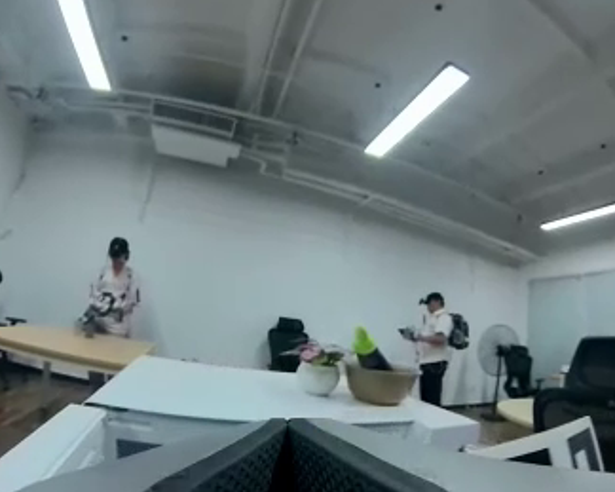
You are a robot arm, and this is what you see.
How far away from the viewer does the spot at pixel (340, 407) sit? Tell me briefly. Looks like 0.34 m.
How far is the spot at pixel (213, 289) located from the spot at pixel (327, 394)? Tell me briefly. About 3.15 m apart.
Give me the range from the camera to the spot at pixel (321, 287). Tell me briefly. About 3.77 m.
Out of the spot at pixel (429, 227) and the spot at pixel (213, 289), which is closer in? Tell me briefly. The spot at pixel (213, 289) sits closer.
Please determine how far apart the spot at pixel (507, 90) and the spot at pixel (321, 287) are. Tell me briefly. Looks like 3.25 m.
So how far away from us is the spot at pixel (507, 90) in this picture? Tell me briefly. The depth is 2.73 m.
